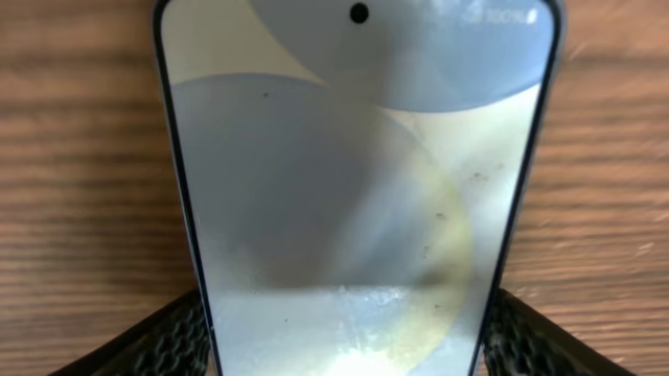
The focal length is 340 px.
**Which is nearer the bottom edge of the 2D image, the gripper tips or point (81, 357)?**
point (81, 357)

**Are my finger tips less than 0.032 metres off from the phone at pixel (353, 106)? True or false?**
false

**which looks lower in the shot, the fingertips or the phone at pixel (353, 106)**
the fingertips

